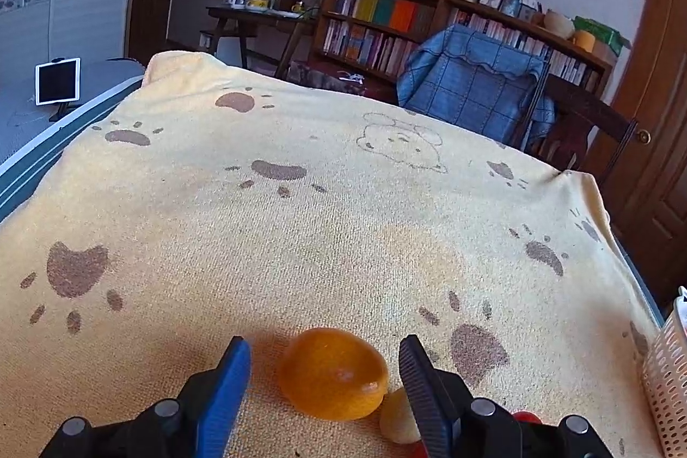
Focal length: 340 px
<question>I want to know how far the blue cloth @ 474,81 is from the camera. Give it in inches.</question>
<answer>42 inches</answer>
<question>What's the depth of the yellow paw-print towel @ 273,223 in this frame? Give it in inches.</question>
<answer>8 inches</answer>
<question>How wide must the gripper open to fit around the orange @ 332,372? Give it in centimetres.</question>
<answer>4 centimetres</answer>
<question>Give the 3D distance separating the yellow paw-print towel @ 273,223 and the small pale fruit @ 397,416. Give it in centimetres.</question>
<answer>13 centimetres</answer>
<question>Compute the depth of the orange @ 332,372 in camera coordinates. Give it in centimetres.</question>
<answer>12 centimetres</answer>
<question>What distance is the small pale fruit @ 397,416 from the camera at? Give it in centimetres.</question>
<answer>12 centimetres</answer>
